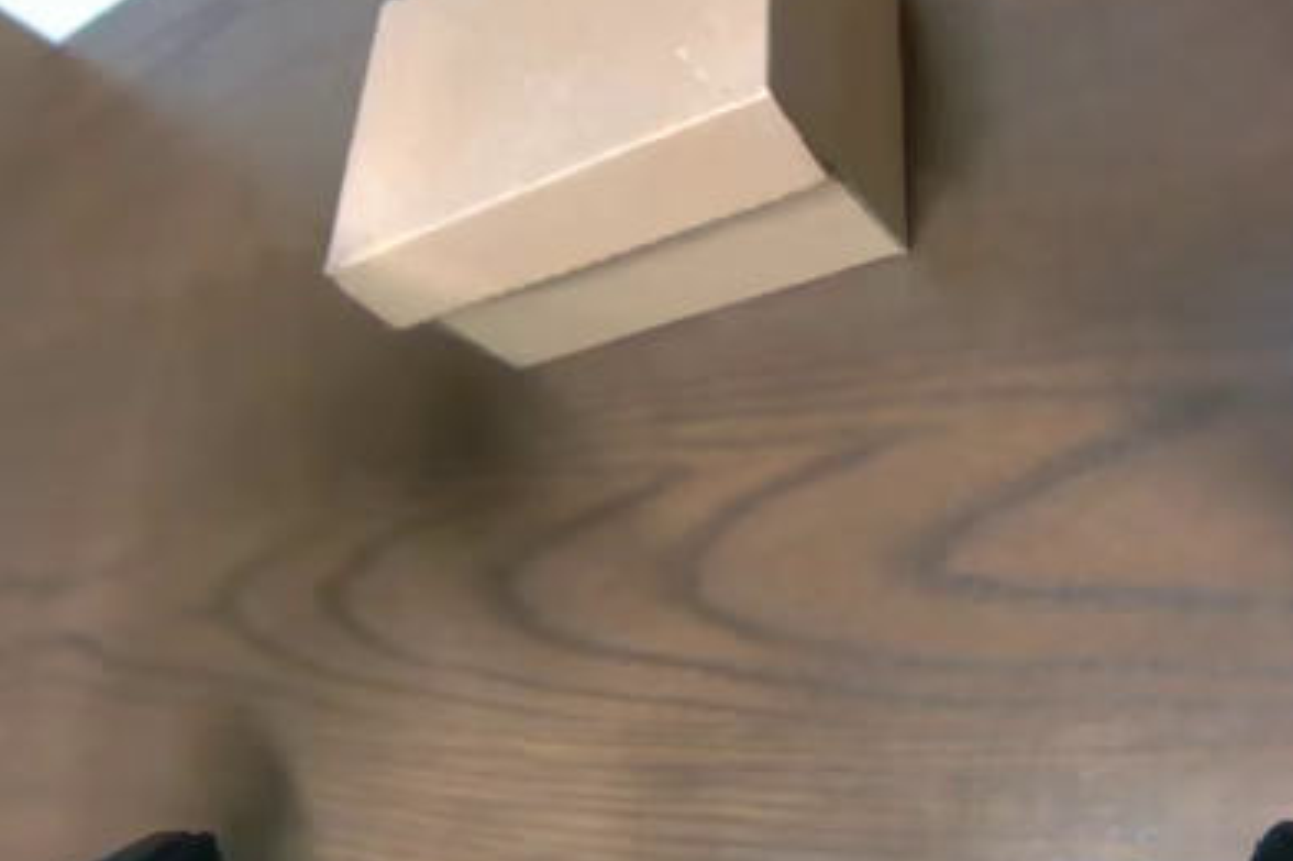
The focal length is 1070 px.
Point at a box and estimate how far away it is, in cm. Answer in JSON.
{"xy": [628, 146], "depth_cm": 33.2}
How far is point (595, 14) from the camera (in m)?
0.364
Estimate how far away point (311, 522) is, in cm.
54.6
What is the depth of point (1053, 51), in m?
0.381
